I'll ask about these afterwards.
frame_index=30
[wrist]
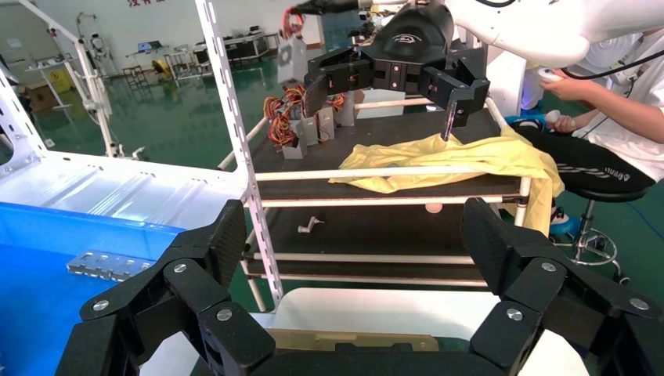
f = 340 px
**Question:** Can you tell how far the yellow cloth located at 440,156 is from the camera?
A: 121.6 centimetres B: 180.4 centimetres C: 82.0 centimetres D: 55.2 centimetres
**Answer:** A: 121.6 centimetres

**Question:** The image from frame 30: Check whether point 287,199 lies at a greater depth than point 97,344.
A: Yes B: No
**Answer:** A: Yes

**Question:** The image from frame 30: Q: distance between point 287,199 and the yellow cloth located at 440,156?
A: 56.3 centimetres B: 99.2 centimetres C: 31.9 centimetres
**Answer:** A: 56.3 centimetres

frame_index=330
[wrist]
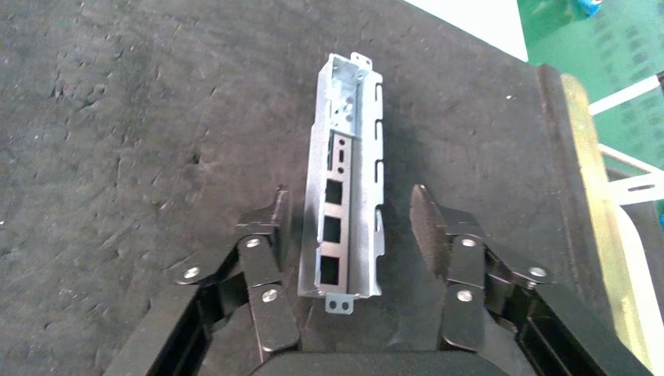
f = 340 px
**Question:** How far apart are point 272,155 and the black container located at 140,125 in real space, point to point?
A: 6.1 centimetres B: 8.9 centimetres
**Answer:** A: 6.1 centimetres

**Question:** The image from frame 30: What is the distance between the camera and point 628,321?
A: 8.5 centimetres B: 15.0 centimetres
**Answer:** A: 8.5 centimetres

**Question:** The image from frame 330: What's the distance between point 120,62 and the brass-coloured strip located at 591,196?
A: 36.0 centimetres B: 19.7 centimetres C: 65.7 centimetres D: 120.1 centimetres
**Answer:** A: 36.0 centimetres

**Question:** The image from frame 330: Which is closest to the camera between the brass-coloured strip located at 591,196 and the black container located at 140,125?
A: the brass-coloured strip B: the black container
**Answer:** B: the black container

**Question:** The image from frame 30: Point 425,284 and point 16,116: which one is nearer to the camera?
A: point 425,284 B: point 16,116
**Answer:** B: point 16,116

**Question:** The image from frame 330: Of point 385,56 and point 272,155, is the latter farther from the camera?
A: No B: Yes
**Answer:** A: No

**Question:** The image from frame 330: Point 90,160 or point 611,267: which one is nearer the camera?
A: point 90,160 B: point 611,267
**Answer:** A: point 90,160

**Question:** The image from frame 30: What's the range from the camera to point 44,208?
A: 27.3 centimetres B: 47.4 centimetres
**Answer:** B: 47.4 centimetres

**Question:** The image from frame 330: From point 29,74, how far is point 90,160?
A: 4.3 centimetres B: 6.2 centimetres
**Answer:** A: 4.3 centimetres

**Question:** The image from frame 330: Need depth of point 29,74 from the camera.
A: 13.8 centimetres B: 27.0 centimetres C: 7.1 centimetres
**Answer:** A: 13.8 centimetres

